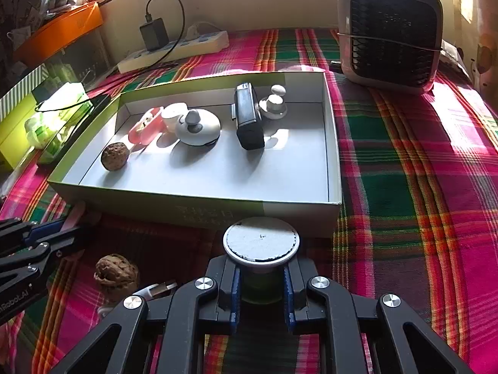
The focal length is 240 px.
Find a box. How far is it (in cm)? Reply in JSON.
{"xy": [200, 206], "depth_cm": 12.3}
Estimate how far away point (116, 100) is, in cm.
23.7
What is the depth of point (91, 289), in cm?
12.3
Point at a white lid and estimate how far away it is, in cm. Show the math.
Pixel: (261, 243)
Edge pixels: (223, 247), (299, 239)
Span in the image = sqrt((299 - 223)^2 + (247 - 239)^2) = 76 px
True span ≈ 3.4 cm
Depth = focal length * true span / span in the image = 240 * 3.4 / 76 = 10.7 cm
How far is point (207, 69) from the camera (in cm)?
32.2
